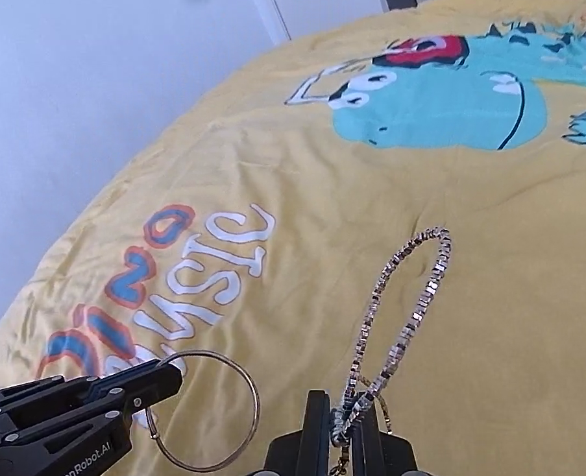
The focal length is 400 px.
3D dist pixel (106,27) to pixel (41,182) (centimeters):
73.5
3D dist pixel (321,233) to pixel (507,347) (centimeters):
22.4
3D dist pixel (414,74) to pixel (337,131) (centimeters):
20.7
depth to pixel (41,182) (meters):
1.336
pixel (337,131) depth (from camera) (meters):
0.565
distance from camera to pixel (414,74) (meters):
0.634
